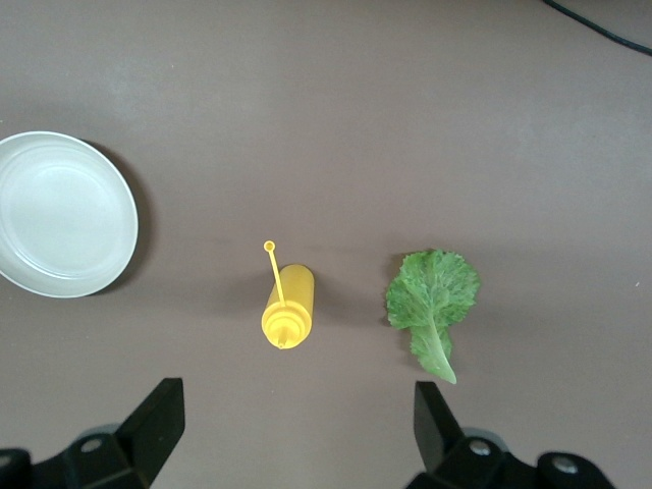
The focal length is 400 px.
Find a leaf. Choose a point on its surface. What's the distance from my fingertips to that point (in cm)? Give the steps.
Where the fingertips would meet: at (302, 390), depth ≈ 16.4 cm
Leaf: at (432, 300), depth ≈ 49.8 cm
Ahead = object depth - fingertip depth = 49.8 - 16.4 = 33.4 cm
Right of the fingertips ≈ 14.2 cm
Down from the fingertips ≈ 0.8 cm
Distance = sqrt(ahead^2 + right^2 + down^2) = sqrt(33.4^2 + 14.2^2 + 0.8^2) = 36.3 cm
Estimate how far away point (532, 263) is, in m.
0.510
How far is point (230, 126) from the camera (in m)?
0.467
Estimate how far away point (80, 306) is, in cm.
51.3
